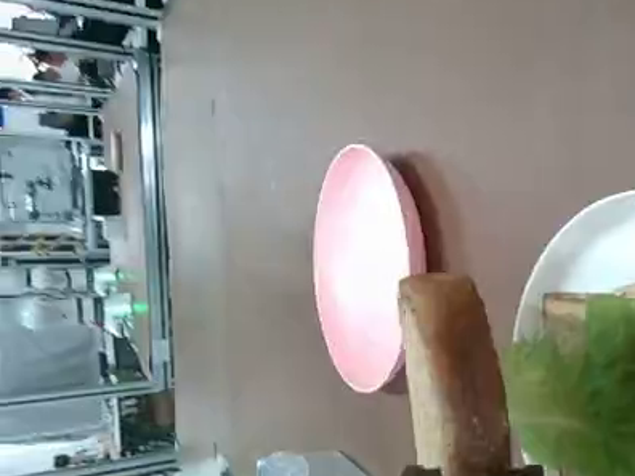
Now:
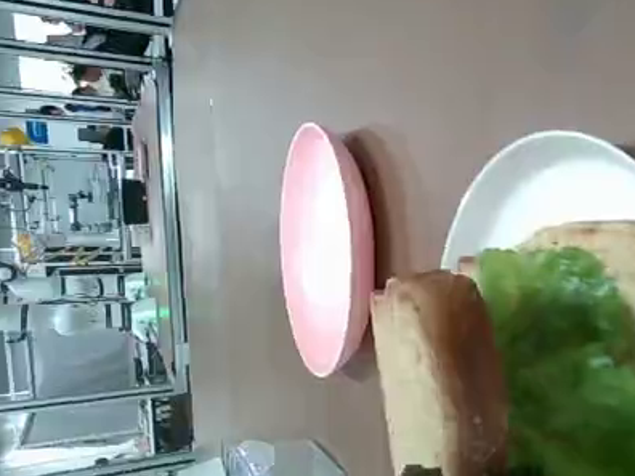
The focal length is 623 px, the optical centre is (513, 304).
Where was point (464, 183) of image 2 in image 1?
[538, 218]
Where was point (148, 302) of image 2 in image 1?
[121, 296]
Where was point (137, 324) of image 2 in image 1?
[110, 319]
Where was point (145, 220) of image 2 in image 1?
[116, 212]
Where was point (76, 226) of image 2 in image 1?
[34, 214]
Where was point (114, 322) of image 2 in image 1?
[86, 318]
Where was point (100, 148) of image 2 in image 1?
[62, 134]
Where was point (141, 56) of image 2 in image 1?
[118, 46]
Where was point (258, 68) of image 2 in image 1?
[278, 76]
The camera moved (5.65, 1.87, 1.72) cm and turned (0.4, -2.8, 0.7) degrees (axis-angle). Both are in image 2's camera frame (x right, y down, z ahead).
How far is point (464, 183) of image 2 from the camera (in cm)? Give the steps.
In image 1: (538, 218)
Lens distortion: small
With the camera's turn undone = (538, 218) rotated by (-0.4, 2.8, -0.7) degrees = (568, 222)
Shift in x = 568 - 464 = 104 px
Pixels from centre = 568 - 513 = 55 px
Depth = (focal length × move right - pixels from centre × move ahead) / shift = (623 × 5.65 - 55 × 1.72) / 104 = (3519.95 - 94.6) / 104 = 3425.35 / 104 = 32.9 cm
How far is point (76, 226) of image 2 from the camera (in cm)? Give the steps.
In image 1: (34, 214)
Lens distortion: too large to triangulate
Estimated depth ≈ 414.0 cm
